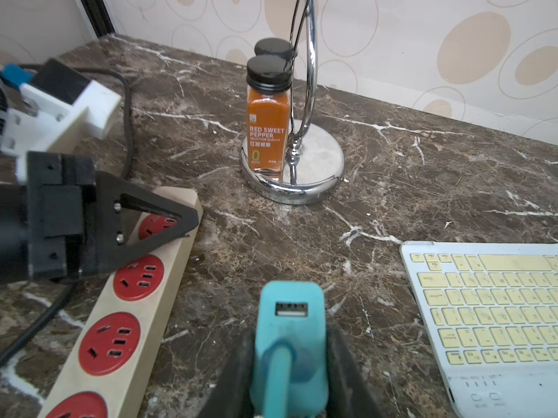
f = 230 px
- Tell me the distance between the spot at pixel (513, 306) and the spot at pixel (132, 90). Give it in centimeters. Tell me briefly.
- Roughly 59.2 centimetres.
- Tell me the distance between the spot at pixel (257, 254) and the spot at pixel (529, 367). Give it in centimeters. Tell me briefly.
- Roughly 26.0 centimetres.
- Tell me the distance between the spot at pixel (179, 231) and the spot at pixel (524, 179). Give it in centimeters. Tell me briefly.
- Roughly 49.9 centimetres.
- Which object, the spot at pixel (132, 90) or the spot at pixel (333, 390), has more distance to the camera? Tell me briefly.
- Probably the spot at pixel (132, 90).
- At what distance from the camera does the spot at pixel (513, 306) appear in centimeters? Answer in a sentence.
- The camera is 22.4 centimetres from the spot at pixel (513, 306).
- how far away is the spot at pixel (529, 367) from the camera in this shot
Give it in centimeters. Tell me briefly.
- Estimated at 19.4 centimetres.
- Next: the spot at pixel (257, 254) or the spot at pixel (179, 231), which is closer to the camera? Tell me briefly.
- Going with the spot at pixel (179, 231).
